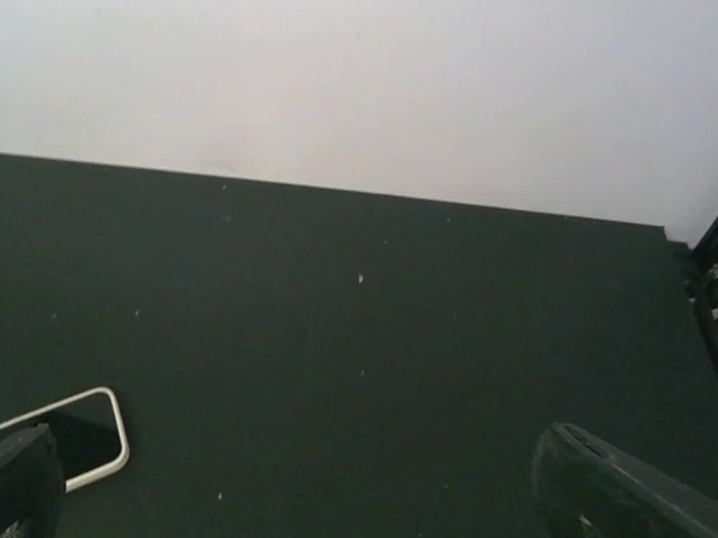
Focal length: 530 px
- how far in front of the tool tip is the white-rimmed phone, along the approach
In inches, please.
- Around 10.3 inches.
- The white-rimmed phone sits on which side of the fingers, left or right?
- Left.
